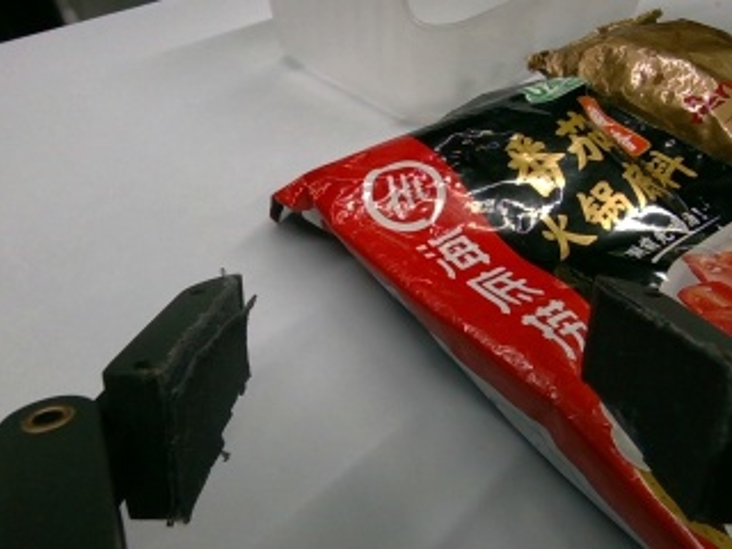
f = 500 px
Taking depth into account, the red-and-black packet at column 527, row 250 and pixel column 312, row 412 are 8 centimetres apart.
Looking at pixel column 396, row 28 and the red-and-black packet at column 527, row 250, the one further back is pixel column 396, row 28.
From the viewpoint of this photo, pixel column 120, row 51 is 32 centimetres away.
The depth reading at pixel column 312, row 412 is 14 centimetres.
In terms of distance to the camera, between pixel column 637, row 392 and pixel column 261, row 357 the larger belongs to pixel column 261, row 357.
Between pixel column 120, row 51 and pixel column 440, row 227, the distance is 27 centimetres.
